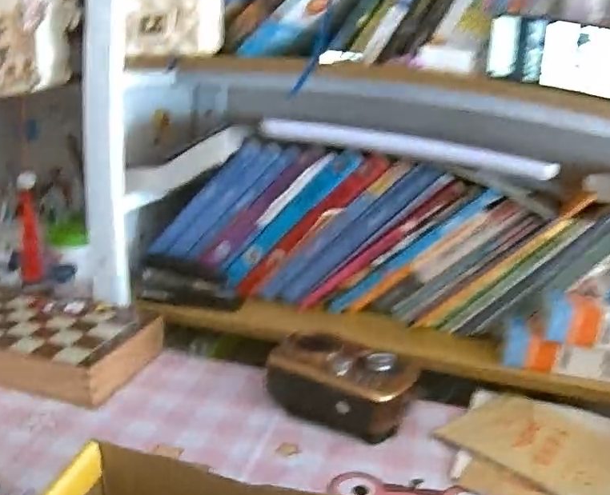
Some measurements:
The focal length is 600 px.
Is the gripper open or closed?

The gripper can't be seen in this photo, so there's no telling.

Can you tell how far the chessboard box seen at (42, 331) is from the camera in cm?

60.7cm

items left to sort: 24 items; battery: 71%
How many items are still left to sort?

24 items

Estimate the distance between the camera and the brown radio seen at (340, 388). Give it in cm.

51.8cm

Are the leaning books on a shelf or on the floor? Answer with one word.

Shelf

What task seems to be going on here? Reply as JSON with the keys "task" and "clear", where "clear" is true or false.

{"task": "unknown, the camera is just viewing a cluttered desk and shelves", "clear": false}

